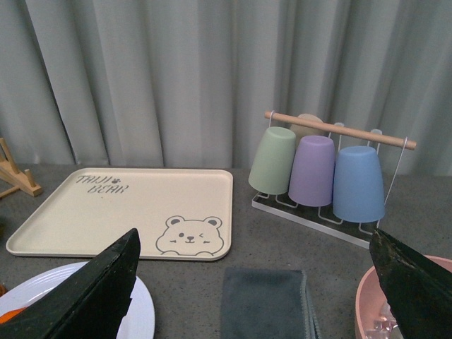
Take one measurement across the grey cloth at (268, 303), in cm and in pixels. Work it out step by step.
Physical size ≈ 12.1 cm
Edge pixels: (222, 303), (311, 303)
Size in pixels = 311 - 222 = 89 px
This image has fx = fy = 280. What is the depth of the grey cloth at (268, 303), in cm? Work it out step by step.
Depth = focal length · physical size / size in pixels = 280 · 12.1 / 89 = 38.1 cm
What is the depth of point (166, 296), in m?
0.401
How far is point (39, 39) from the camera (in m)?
0.551
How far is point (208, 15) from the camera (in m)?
0.537
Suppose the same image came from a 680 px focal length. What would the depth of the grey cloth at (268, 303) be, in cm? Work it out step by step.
Depth = focal length · physical size / size in pixels = 680 · 12.1 / 89 = 92.4 cm
